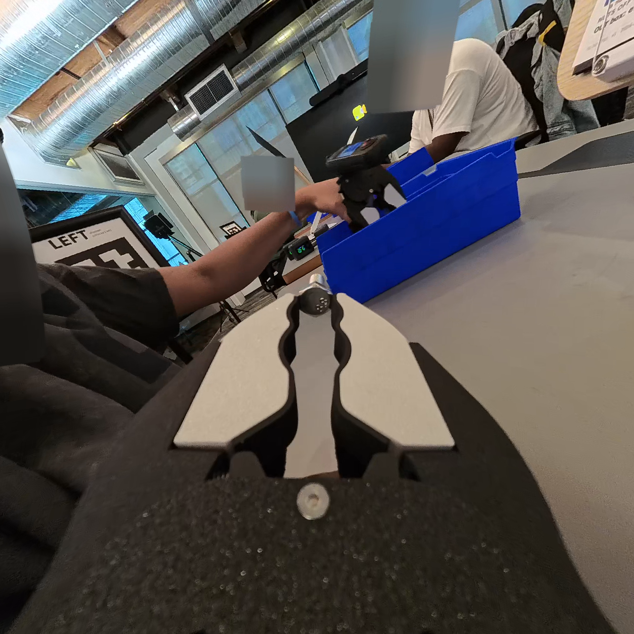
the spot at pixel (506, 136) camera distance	107.9 centimeters.
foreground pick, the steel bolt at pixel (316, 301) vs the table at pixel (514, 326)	The steel bolt.
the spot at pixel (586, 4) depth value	25.1 centimeters.
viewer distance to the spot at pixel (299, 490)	5.1 centimeters.
